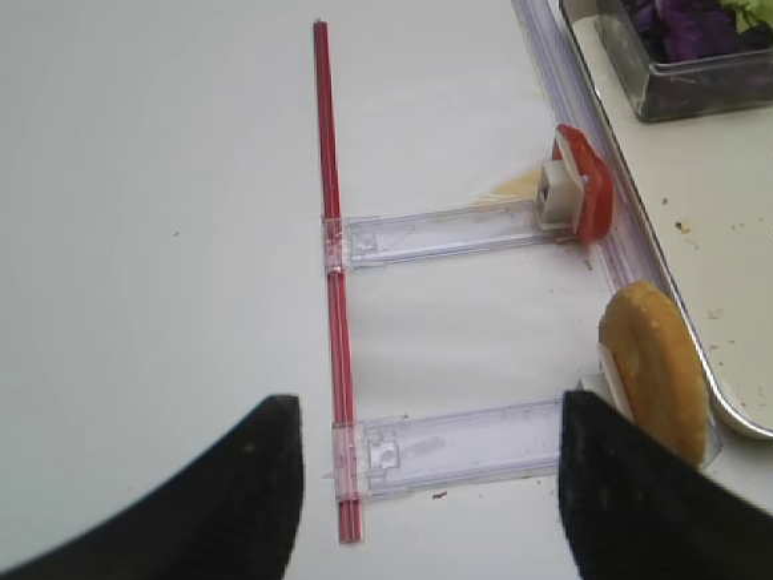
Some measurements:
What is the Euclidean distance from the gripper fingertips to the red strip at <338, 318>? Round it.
0.26 m

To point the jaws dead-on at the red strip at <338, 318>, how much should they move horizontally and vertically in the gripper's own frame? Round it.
left 0.05 m; down 0.08 m

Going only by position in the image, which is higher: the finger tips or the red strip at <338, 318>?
the red strip at <338, 318>

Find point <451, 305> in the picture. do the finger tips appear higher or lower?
lower

